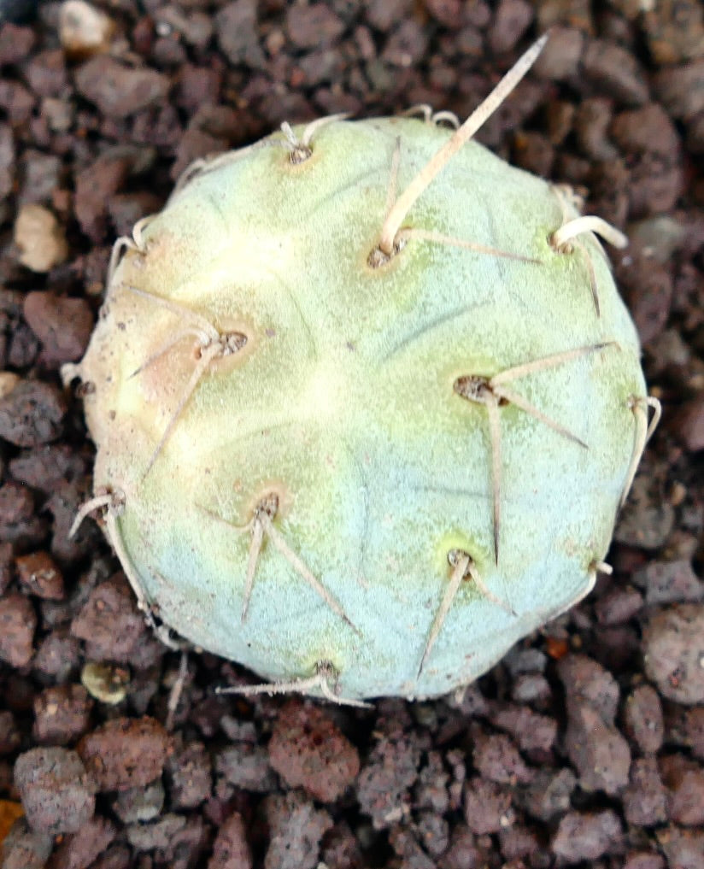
Q: Please identify which of pixel 697,135 and the cactus at 364,406 is nearest the camera.
A: The cactus at 364,406, it seems.
Q: Which is further into the scene, pixel 676,401 or pixel 134,374?
A: My answer is pixel 676,401.
Q: What distance is pixel 595,408 from the camera at (mm)?
A: 82 millimeters.
Q: What's the as-the-crow-flies distance from the dark brown pebble at 312,752 to the cactus at 364,406 (mm)?
A: That's roughly 30 millimeters.
Q: Quick one: depth of the dark brown pebble at 312,752 (mm)?
A: I'd estimate 94 millimeters.
